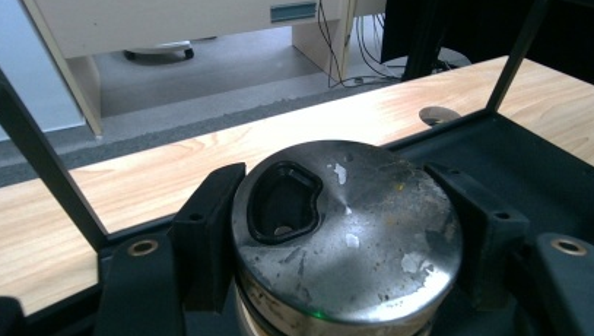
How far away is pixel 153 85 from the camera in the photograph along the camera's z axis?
1.783 m

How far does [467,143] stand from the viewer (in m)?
0.372

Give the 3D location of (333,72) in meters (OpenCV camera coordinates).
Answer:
(0.216, -0.565, 1.871)

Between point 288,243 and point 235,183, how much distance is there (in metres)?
0.027

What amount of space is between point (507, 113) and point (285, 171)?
1.554 ft

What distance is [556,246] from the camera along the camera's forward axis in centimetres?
6.2

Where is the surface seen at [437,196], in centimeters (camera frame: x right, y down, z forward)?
(3.7, 0.7, 8.3)

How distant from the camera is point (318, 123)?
15.76 inches

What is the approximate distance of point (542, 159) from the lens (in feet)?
1.156

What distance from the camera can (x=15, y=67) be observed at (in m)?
1.129

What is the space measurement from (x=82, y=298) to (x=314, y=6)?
1687 mm

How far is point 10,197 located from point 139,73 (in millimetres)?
1794

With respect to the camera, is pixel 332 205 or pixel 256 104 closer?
pixel 332 205

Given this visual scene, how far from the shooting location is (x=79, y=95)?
127.9cm

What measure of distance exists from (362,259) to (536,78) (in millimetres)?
628

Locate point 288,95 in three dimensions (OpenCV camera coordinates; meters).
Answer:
(-0.048, -0.396, 1.741)

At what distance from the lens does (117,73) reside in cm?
187.0

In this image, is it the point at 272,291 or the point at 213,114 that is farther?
the point at 213,114

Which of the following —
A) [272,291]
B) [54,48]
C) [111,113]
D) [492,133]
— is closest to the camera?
[272,291]

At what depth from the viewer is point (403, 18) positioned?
131.2 centimetres

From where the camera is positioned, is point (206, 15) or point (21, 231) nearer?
point (21, 231)

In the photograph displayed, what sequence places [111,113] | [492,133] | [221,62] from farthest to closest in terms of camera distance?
[221,62] > [111,113] > [492,133]

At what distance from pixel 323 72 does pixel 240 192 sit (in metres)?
1.976
